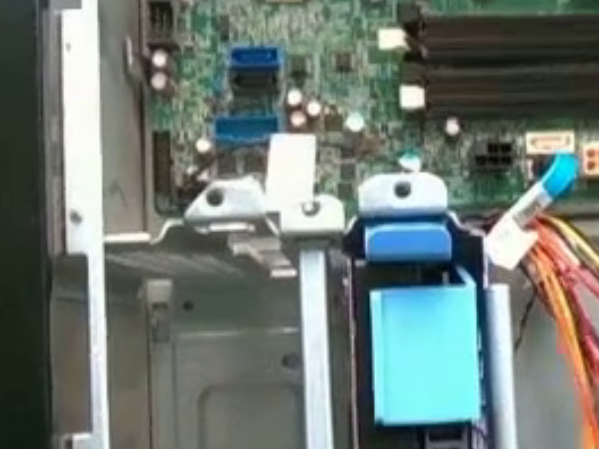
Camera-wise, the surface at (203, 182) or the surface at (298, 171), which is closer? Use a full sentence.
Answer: Between the surface at (203, 182) and the surface at (298, 171), the one more in the foreground is the surface at (298, 171).
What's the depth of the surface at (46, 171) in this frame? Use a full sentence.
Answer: The camera's distance to the surface at (46, 171) comes out to 0.164 m.
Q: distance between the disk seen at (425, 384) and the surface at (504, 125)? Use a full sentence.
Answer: The vector from the disk seen at (425, 384) to the surface at (504, 125) has a length of 0.168 m.
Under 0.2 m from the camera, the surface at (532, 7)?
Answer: nope
